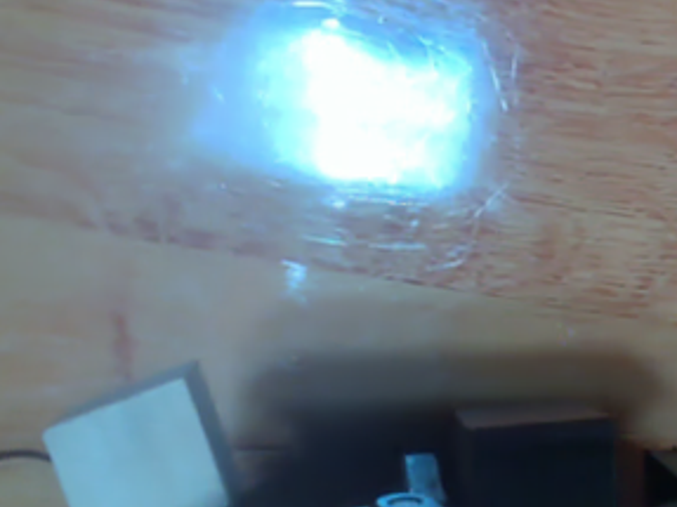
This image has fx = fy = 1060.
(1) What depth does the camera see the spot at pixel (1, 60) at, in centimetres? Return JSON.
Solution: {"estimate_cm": 24}
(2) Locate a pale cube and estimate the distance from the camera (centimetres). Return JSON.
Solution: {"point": [142, 470], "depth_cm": 22}
